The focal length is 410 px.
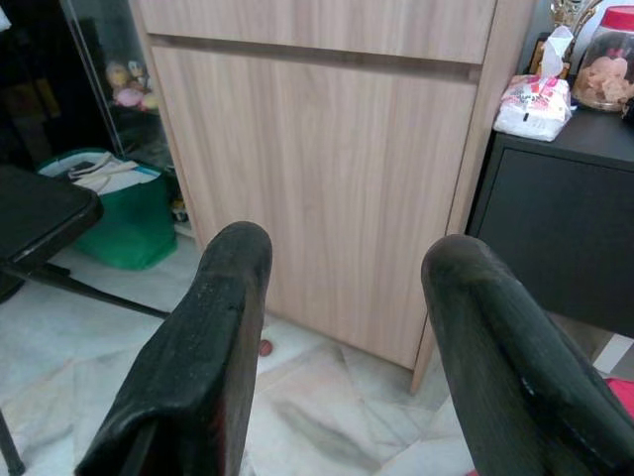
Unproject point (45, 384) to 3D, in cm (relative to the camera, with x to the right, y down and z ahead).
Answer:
(-63.2, 34.2, 92.6)

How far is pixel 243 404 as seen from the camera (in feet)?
0.242

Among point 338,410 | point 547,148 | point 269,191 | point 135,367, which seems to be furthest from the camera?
point 338,410

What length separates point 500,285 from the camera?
75mm

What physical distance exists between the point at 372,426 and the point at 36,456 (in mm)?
681

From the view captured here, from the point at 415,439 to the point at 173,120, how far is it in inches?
30.86

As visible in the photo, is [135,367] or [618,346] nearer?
[135,367]

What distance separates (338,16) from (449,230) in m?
0.330

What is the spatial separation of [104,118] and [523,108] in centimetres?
111.7

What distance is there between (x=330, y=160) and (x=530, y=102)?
0.321m

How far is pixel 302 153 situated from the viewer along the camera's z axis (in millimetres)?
646

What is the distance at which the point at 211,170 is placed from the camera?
77.4cm

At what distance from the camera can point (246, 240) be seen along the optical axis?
96 millimetres

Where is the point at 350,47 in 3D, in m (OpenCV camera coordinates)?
(0.040, -0.240, 0.511)

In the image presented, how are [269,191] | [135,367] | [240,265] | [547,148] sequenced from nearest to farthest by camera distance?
[135,367] → [240,265] → [547,148] → [269,191]

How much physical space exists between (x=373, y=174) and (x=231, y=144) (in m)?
0.267

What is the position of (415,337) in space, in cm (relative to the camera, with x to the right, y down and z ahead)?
(18.7, 19.6, 77.8)

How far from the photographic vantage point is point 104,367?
3.136 feet

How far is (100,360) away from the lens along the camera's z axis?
97.1 centimetres

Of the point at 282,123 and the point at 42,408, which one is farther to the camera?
the point at 42,408

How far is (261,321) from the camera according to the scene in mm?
96

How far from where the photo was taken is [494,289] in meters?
0.074

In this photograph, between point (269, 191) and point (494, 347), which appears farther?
point (269, 191)
